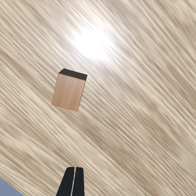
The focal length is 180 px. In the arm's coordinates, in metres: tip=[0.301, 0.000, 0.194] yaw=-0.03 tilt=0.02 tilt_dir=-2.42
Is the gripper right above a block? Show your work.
Block: pixel (69, 89)
Where the gripper would land: (88, 92)
Gap right in the picture ≈ -0.020 m
Gap up in the picture ≈ 0.013 m
Picture right, in the arm's axes = (cos(yaw), sin(yaw)) = (cos(-0.03), sin(-0.03)) = (1.000, -0.030)
Picture up, in the arm's axes = (-sin(yaw), cos(yaw)) = (0.030, 1.000)
Move = gap right × picture right + gap up × picture up = -0.020 × (1.000, -0.030) + 0.013 × (0.030, 1.000) = (-0.020, 0.014) m
Goal = tip + move = (0.301, 0.000) + (-0.020, 0.014) = (0.281, 0.014) m
Length of the move = √((-0.020)² + 0.014²) = 0.024 m
Lined up (within 0.02 m)? 0.024 ≥ 0.02, so no
